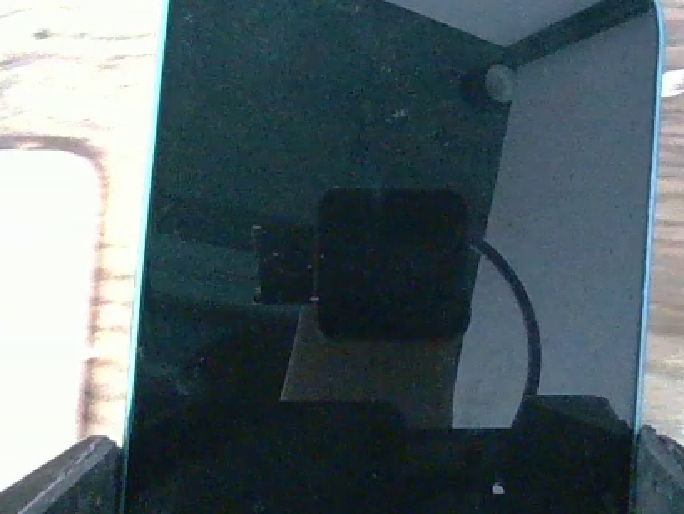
**Question:** So how far is the spot at pixel x=611, y=74 from the spot at pixel x=149, y=385 in millimetres? Number only.
**Answer:** 78

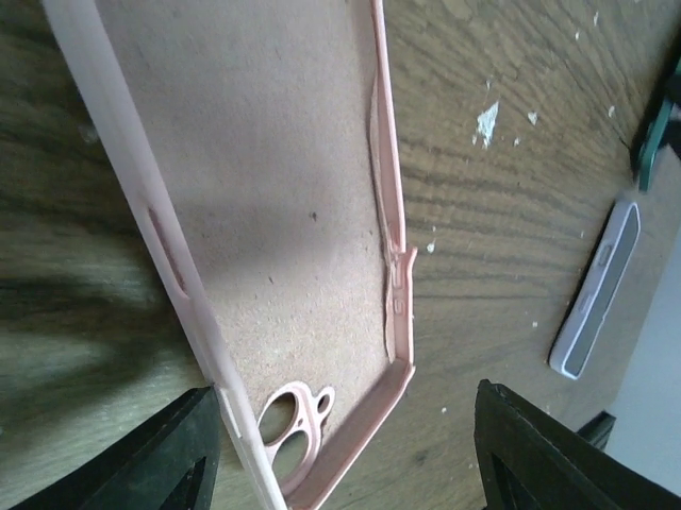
**Question:** So how far is the spot at pixel x=632, y=147 from the spot at pixel x=649, y=129 in millimetres? Number only.
**Answer:** 30

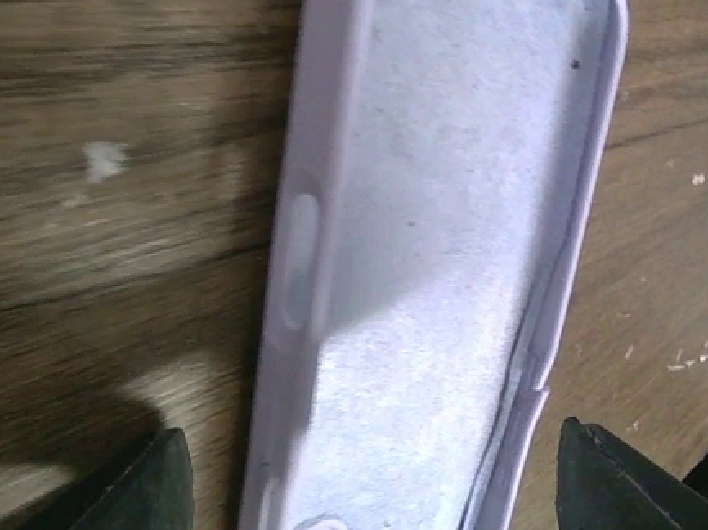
**Question:** So how far is the spot at pixel x=388, y=429 from the spot at pixel x=147, y=40 in millimetres? Number only.
**Answer:** 84

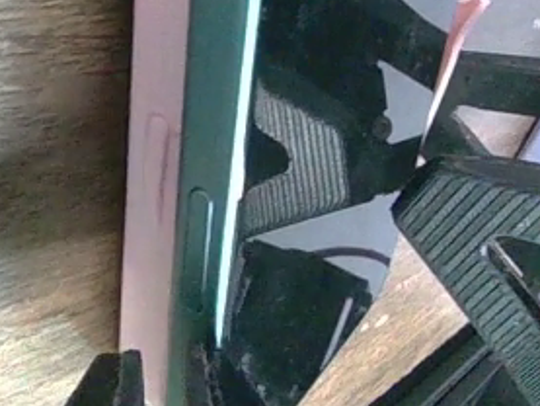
**Question:** So how far is the spot at pixel x=482, y=235 from the spot at pixel x=158, y=40 in millimetres? Number only.
**Answer:** 69

